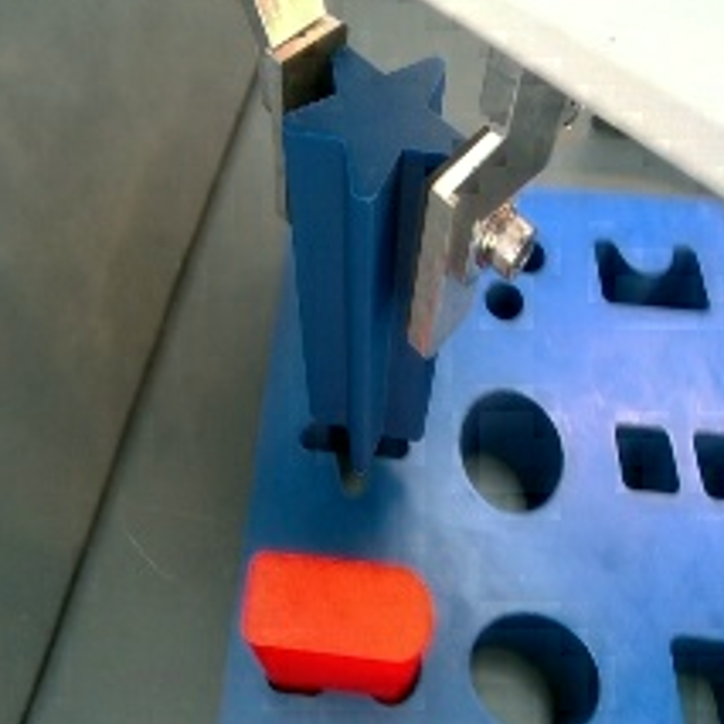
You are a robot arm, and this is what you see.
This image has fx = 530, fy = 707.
**Estimate the distance between the camera and point 630,202. I need it in centimeters.**
28.8

**what depth is point 443,260 at
I need it in centimeters.**
11.0

**What's the distance from my viewpoint to point 620,304? I need it in centimeters.**
28.6

**I want to know how far point 32,171 is from the camera. I need it in centimeters.**
25.7

**Need depth of point 232,328 from the camera. I need it in centimeters.**
31.0

**What's nearer the camera in this picture, point 661,348 or point 525,548?**
point 525,548

